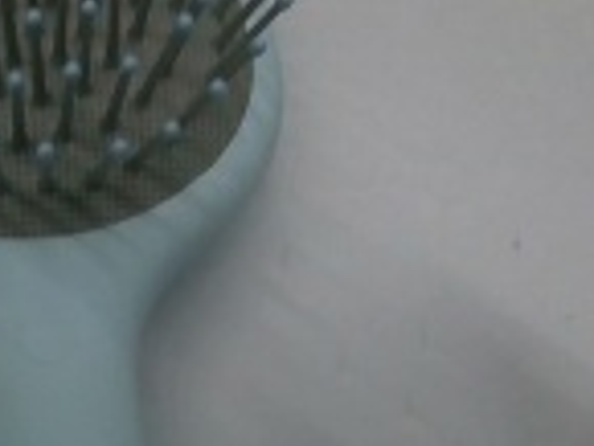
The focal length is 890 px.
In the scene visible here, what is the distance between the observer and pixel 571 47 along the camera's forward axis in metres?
0.169

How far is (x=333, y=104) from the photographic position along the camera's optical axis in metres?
0.152

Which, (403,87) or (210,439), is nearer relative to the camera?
(210,439)

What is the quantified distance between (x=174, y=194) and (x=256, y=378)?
0.029m

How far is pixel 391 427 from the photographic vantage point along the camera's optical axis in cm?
12.5

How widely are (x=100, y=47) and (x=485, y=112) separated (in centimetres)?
7.9

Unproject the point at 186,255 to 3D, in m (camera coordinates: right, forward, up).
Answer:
(-0.015, 0.116, -0.004)

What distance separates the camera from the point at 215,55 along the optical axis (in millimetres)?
101

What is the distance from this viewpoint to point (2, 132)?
98 mm

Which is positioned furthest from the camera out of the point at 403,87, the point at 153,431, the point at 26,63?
the point at 403,87

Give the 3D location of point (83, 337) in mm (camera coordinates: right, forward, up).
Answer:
(-25, 103, -14)

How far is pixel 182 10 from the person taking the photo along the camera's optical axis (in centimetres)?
9.6

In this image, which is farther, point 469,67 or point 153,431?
point 469,67

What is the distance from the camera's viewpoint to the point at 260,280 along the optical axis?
0.132 meters

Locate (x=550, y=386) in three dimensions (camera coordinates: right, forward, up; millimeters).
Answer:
(34, 134, -23)

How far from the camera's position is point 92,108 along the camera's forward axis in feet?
0.317

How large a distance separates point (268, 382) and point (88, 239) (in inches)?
1.32

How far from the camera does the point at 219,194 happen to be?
0.118 m

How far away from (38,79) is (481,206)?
79 mm

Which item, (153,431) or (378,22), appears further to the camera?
(378,22)

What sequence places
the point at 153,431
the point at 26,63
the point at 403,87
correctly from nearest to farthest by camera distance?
the point at 26,63
the point at 153,431
the point at 403,87

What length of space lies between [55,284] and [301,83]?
64 millimetres
